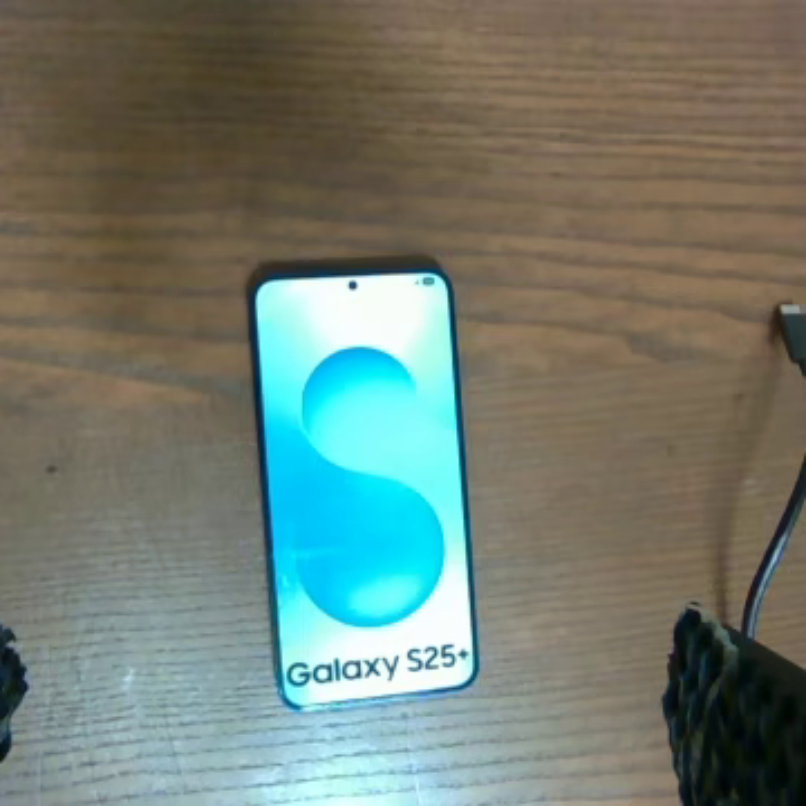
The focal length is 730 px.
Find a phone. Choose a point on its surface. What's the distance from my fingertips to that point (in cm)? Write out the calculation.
Where the fingertips would meet: pixel (344, 661), depth ≈ 9.5 cm
Phone: pixel (352, 316), depth ≈ 26.6 cm
Ahead = object depth − fingertip depth = 26.6 − 9.5 = 17.1 cm
Right of the fingertips ≈ 0.1 cm
Down from the fingertips ≈ -6.5 cm
Distance = √(ahead² + right² + down²) = √(17.1² + 0.1² + (-6.5)²) = 18.3 cm
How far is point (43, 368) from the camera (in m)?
0.258
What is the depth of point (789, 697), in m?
0.077
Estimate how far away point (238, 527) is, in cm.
26.8
